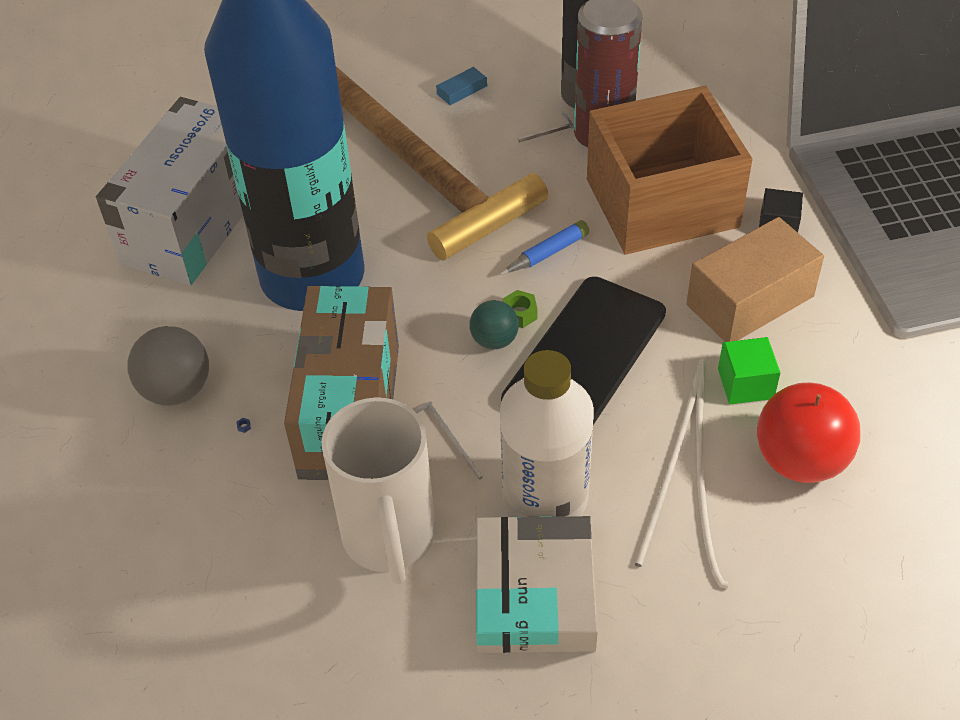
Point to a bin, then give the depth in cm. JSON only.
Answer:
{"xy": [661, 149], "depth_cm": 112.9}

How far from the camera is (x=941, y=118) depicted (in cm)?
115.9

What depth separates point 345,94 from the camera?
46.75 inches

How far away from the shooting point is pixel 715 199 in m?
1.062

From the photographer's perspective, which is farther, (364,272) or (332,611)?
(364,272)

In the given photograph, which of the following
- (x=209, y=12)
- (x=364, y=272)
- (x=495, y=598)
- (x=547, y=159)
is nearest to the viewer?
(x=495, y=598)

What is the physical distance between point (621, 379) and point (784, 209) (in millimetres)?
212

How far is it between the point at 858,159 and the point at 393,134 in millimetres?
406

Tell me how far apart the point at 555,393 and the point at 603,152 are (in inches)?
12.63

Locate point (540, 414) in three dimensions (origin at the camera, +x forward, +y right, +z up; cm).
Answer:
(83.1, 3.9, -3.5)

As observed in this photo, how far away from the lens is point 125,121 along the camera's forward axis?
120.8 centimetres

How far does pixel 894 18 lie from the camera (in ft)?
3.586

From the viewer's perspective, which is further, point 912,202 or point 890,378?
point 912,202

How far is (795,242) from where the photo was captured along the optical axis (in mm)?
1017

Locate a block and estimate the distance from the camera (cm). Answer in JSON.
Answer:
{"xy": [748, 370], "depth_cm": 95.7}

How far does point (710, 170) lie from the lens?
40.72 inches

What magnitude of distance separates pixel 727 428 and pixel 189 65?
2.108ft

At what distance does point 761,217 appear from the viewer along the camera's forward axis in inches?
42.32

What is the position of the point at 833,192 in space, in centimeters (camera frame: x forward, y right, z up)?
(110.4, 30.0, 14.2)
